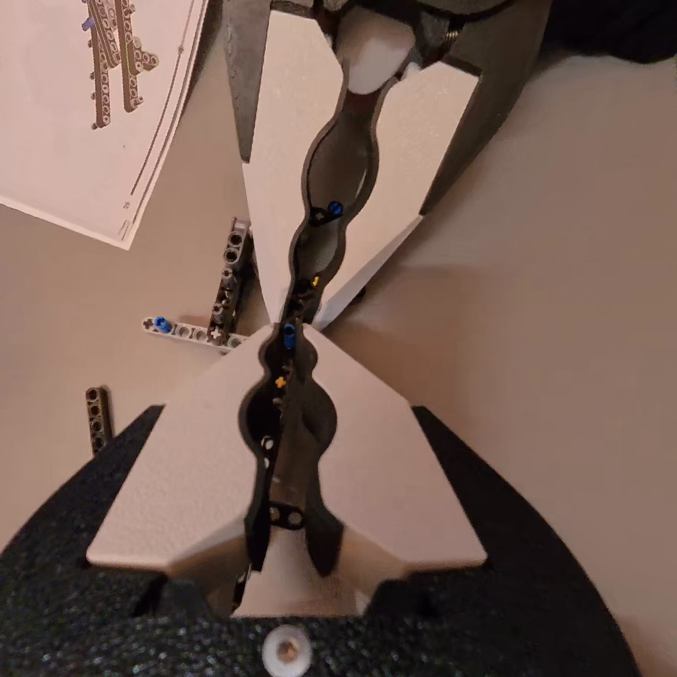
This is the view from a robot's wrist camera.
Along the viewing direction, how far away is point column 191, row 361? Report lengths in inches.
8.0 inches

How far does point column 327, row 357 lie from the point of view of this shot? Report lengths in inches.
4.6 inches

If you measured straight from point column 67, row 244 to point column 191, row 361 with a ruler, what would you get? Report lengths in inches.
3.6 inches

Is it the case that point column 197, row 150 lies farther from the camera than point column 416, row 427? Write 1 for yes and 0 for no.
1

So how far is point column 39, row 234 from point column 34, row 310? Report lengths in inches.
1.6 inches

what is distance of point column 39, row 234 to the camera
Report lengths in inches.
8.0 inches

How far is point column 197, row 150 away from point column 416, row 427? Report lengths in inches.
7.7 inches

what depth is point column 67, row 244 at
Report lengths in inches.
8.0 inches

